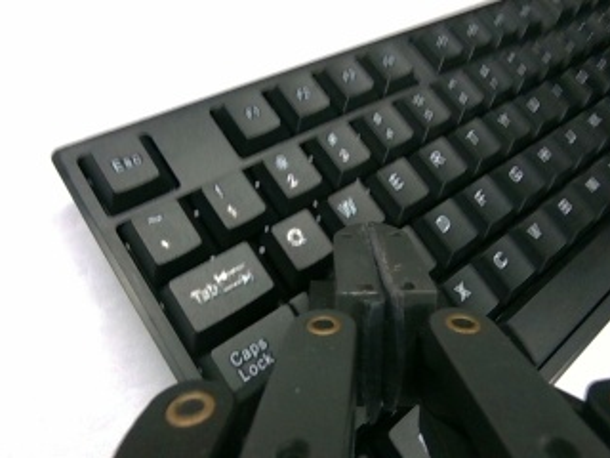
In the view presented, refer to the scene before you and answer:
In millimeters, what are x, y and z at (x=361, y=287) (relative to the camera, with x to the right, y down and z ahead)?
(11, 11, 77)

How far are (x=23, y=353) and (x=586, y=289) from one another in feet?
0.527

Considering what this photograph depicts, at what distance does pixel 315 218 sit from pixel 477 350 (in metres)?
0.067

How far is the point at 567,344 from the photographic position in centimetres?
12.0

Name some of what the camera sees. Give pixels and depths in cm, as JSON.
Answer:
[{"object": "keyboard", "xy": [502, 163], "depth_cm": 14.4}]

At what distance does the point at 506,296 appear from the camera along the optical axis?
0.389ft

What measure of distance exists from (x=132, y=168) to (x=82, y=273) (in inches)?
1.27

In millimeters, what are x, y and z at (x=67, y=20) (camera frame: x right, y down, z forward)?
(-85, -75, 153)

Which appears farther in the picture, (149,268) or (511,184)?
(511,184)

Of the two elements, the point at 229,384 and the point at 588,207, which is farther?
the point at 588,207

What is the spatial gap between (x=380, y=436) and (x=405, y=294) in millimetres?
31

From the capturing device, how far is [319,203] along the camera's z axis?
11.9 centimetres

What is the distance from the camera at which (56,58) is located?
14.5 centimetres

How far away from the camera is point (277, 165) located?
11.9cm

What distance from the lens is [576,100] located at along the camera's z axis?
6.34 inches

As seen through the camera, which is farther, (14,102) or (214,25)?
(214,25)

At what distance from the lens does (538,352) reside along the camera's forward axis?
0.114 metres

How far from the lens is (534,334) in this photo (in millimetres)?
115
